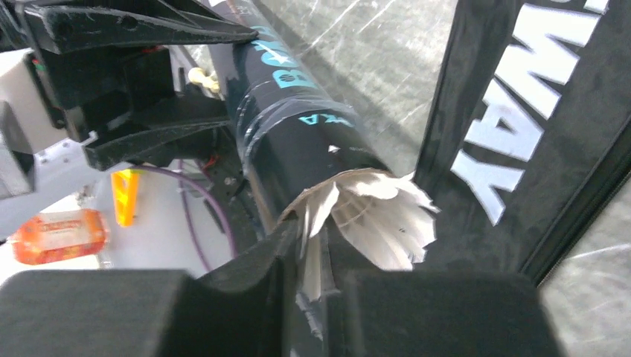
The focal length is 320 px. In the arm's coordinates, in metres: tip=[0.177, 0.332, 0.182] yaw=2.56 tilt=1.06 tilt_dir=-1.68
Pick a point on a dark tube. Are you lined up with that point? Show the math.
Dark tube: at (300, 143)
Going straight down, the gripper lands at: (434, 201)
Gap right in the picture ≈ 0.004 m
Gap up in the picture ≈ 0.032 m
Picture right, in the arm's axes = (cos(yaw), sin(yaw)) = (cos(2.56), sin(2.56)) = (-0.836, 0.549)
Picture up, in the arm's axes = (-sin(yaw), cos(yaw)) = (-0.549, -0.836)
Move = gap right · picture right + gap up · picture up = 0.004 · (-0.836, 0.549) + 0.032 · (-0.549, -0.836) = (-0.021, -0.025) m
Goal = tip + move = (0.177, 0.332) + (-0.021, -0.025) = (0.156, 0.307) m
Length of the move = √((-0.021)² + (-0.025)²) = 0.033 m
Lined up (within 0.02 m)? 0.033 ≥ 0.02, so no
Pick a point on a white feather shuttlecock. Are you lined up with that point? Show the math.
White feather shuttlecock: at (377, 216)
Going straight down, the gripper lands at: (434, 201)
Gap right in the picture ≈ 0.025 m (measured in the arm's xy plane; from this camera angle, the point appears left of the landing spot)
Gap up in the picture ≈ 0.000 m
Picture right, in the arm's axes = (cos(yaw), sin(yaw)) = (cos(2.56), sin(2.56)) = (-0.836, 0.549)
Picture up, in the arm's axes = (-sin(yaw), cos(yaw)) = (-0.549, -0.836)
Move = gap right · picture right + gap up · picture up = 0.025 · (-0.836, 0.549) + 0.000 · (-0.549, -0.836) = (-0.021, 0.014) m
Goal = tip + move = (0.177, 0.332) + (-0.021, 0.014) = (0.156, 0.346) m
Length of the move = √((-0.021)² + 0.014²) = 0.025 m
Lined up (within 0.02 m)? 0.025 ≥ 0.02, so no
